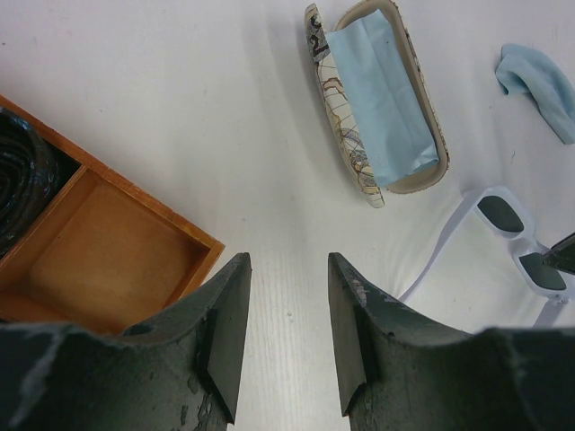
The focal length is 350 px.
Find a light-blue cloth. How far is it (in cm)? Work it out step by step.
Location: (392, 126)
Edge pixels: (353, 22), (409, 174)
Size in the image = √((409 - 353)² + (174 - 22)²) = 162 px
Actual size ≈ 13.2 cm
Distance = focal length · actual size / size in the image = 350 · 13.2 / 162 = 28.5 cm
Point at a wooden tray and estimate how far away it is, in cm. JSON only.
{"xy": [106, 256], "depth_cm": 22.9}
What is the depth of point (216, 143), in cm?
26.3
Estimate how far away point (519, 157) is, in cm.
37.7
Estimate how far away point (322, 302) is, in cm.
28.2
